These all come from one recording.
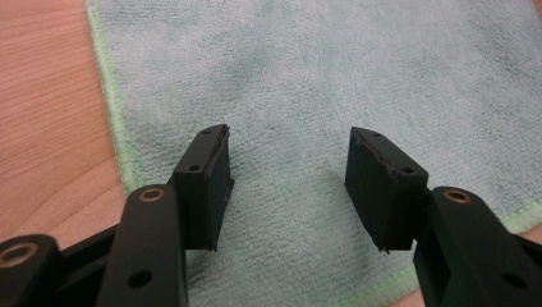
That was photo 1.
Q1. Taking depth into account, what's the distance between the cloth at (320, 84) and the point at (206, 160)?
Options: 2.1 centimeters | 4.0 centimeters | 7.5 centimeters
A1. 7.5 centimeters

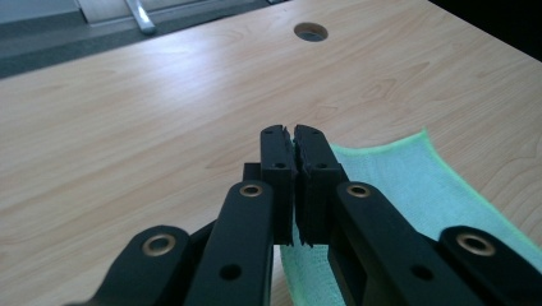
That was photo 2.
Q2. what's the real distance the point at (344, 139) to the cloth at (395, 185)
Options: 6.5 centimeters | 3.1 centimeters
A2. 6.5 centimeters

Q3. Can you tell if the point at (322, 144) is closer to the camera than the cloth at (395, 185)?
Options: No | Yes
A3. Yes

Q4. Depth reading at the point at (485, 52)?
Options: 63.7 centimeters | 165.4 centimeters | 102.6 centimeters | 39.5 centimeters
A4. 39.5 centimeters

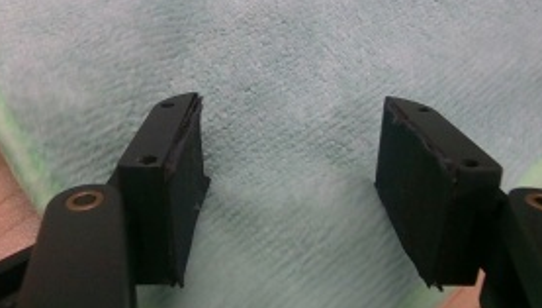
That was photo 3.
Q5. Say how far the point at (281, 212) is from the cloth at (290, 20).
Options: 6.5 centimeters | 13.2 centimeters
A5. 6.5 centimeters

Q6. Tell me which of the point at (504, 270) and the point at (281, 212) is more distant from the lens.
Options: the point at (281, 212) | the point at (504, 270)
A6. the point at (281, 212)

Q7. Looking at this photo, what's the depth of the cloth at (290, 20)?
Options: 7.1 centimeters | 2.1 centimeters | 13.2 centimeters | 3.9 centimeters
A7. 13.2 centimeters

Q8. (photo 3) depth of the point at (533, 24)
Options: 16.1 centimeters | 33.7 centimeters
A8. 16.1 centimeters

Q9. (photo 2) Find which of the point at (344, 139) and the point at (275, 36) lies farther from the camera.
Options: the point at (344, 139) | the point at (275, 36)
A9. the point at (275, 36)

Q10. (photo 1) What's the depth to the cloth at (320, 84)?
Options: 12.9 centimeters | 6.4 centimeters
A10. 12.9 centimeters

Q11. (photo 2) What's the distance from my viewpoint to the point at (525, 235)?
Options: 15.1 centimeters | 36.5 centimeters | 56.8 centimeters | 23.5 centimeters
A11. 23.5 centimeters

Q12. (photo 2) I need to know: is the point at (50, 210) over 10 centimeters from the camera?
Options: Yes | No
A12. Yes

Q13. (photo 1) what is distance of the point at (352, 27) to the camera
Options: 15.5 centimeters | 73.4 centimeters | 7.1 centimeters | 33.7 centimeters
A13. 15.5 centimeters

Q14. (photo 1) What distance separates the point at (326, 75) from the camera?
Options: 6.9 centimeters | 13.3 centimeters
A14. 13.3 centimeters

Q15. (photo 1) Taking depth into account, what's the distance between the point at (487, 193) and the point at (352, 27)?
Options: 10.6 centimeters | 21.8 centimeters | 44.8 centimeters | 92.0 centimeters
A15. 10.6 centimeters

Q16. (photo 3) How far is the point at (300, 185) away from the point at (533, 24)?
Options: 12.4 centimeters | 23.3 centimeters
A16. 12.4 centimeters

